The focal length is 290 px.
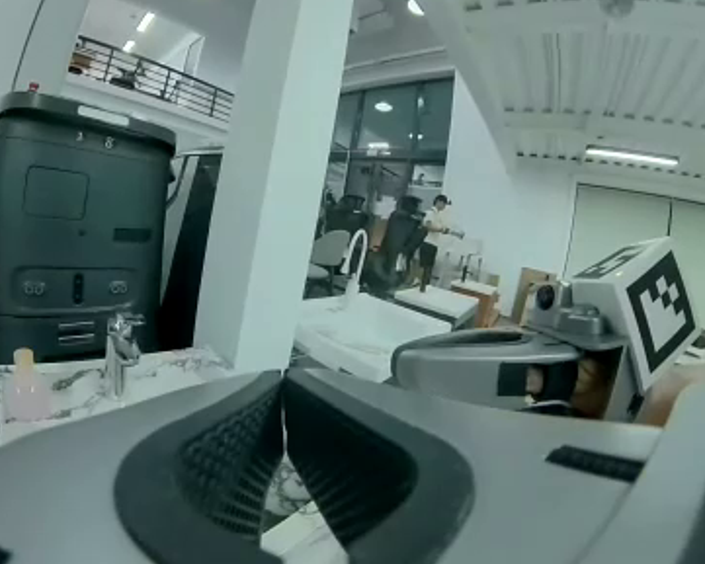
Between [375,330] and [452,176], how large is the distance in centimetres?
483.6

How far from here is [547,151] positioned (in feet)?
13.788

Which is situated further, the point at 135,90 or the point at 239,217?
the point at 135,90

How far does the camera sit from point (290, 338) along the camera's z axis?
0.878m

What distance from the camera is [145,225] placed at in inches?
27.72

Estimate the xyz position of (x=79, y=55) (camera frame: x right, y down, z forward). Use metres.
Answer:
(-4.235, -3.592, 2.518)

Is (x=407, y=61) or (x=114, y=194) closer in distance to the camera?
(x=114, y=194)

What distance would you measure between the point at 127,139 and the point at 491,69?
9.799ft

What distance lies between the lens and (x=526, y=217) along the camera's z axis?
15.354 feet

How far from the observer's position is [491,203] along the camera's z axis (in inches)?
193.94

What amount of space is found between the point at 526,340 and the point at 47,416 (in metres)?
0.605

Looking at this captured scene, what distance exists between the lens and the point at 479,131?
4.829 meters

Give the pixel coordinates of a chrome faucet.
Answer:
[120,352]

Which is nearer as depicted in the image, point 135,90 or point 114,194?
point 114,194

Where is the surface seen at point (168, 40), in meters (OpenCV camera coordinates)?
(-3.288, -4.603, 3.689)

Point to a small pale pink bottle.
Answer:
(28, 391)

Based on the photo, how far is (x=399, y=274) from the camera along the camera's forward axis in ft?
8.859

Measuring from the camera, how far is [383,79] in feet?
17.710

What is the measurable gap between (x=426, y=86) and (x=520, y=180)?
263.0 cm
